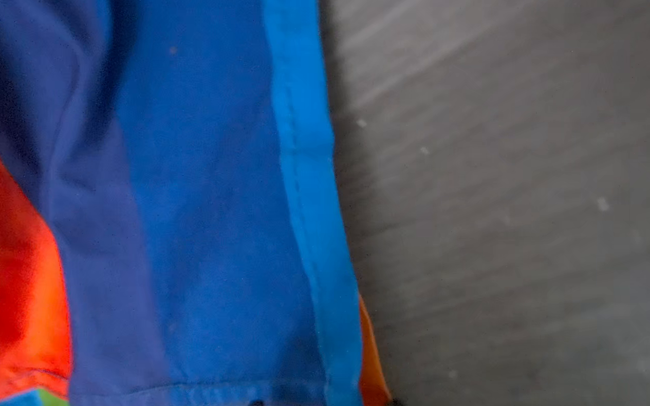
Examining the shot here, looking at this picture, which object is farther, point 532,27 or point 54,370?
point 54,370

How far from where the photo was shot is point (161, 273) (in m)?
0.111

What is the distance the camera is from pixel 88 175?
0.112 m

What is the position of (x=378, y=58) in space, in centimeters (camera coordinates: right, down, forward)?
(1.3, -3.2, 8.4)

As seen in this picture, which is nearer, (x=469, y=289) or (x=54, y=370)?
(x=469, y=289)

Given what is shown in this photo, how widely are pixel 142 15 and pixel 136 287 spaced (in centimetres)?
7.8

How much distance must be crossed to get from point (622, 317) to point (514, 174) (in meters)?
0.034

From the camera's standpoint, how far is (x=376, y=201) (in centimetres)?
8.7

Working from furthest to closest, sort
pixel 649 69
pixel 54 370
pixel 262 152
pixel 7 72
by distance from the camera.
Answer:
pixel 54 370
pixel 7 72
pixel 262 152
pixel 649 69

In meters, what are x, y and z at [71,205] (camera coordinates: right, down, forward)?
(-0.083, 0.001, 0.116)

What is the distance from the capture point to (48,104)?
11.5cm

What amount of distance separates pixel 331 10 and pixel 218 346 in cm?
9.5

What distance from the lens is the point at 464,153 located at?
0.078 meters

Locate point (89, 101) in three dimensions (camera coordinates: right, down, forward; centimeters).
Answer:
(-6.9, -2.8, 10.5)

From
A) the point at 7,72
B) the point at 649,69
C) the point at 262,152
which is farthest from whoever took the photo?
the point at 7,72

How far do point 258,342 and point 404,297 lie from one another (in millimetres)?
46

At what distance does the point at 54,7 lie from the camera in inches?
4.08

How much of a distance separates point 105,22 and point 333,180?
0.251ft

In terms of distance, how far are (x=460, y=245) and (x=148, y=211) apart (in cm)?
9.1

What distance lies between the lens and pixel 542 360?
0.073m

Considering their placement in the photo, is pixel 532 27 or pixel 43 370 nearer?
pixel 532 27

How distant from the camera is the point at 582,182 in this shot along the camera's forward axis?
6.9 cm

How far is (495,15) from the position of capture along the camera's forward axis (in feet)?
0.241
